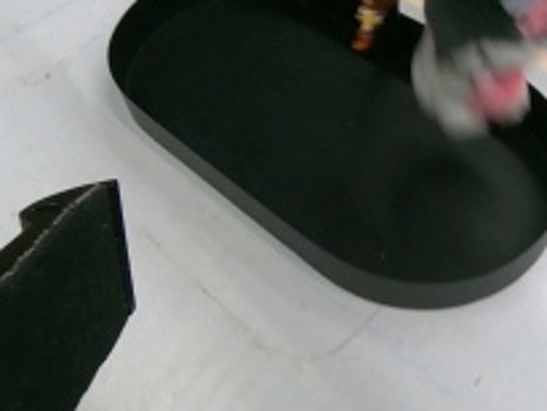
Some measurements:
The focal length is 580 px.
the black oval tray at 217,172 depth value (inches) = 11.9
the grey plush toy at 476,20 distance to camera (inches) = 9.5
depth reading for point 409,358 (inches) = 10.2
